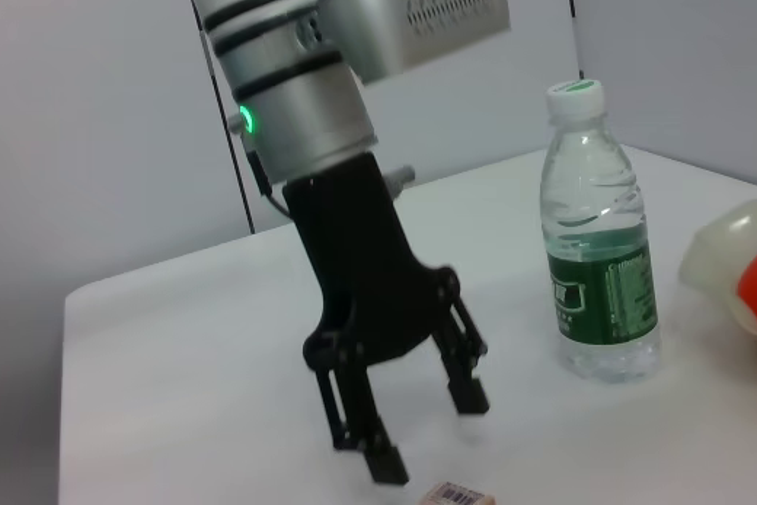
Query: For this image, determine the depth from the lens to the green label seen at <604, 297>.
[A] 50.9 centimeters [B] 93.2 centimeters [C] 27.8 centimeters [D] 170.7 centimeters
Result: [A] 50.9 centimeters
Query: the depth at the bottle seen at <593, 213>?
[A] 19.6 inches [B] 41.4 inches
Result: [A] 19.6 inches
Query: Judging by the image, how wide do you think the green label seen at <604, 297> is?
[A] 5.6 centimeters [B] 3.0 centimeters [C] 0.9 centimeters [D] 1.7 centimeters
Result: [A] 5.6 centimeters
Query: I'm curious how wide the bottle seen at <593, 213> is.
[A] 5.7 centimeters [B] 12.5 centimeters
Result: [A] 5.7 centimeters
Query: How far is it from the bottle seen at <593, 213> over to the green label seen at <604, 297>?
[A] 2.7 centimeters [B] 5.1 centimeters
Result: [B] 5.1 centimeters
